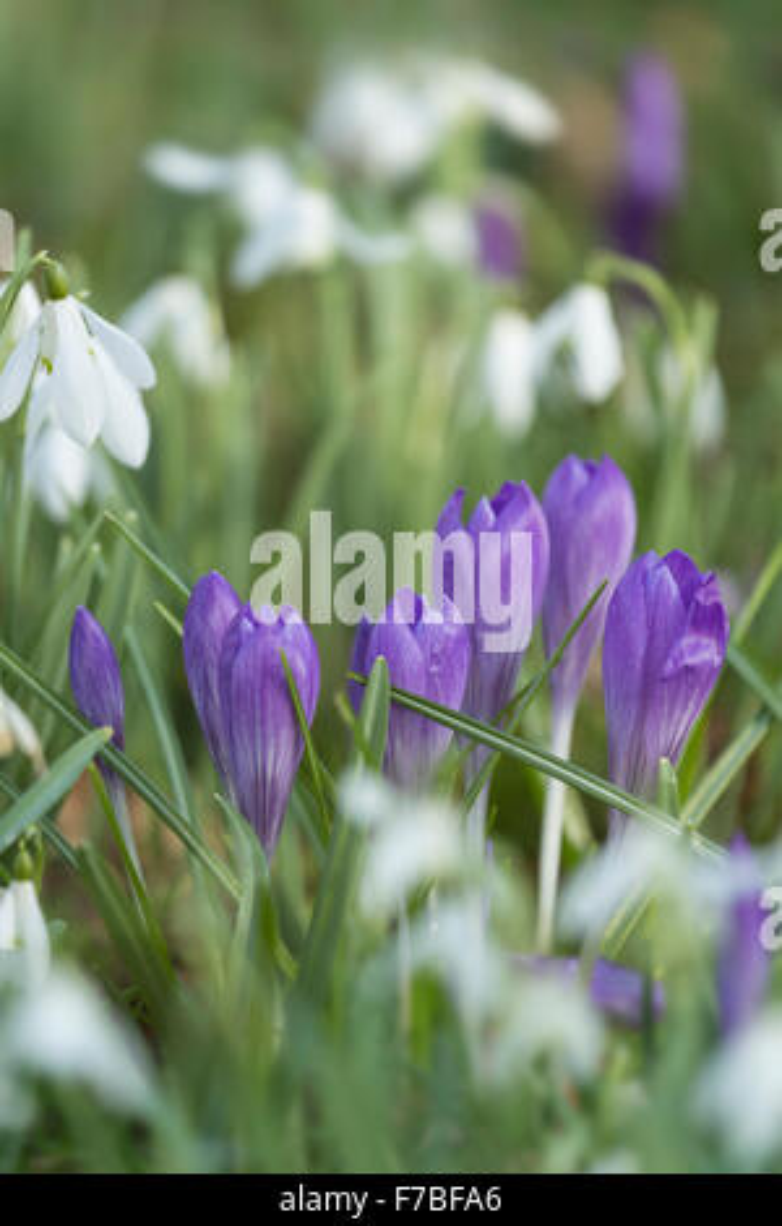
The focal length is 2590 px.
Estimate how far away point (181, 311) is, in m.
0.68
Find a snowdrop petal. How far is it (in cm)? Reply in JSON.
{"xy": [123, 416], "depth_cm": 45.3}
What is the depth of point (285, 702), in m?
0.43
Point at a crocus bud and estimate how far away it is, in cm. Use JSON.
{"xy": [251, 697], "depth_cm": 42.9}
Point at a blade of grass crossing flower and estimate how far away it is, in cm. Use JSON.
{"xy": [551, 765], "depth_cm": 44.7}
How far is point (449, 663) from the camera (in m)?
0.43
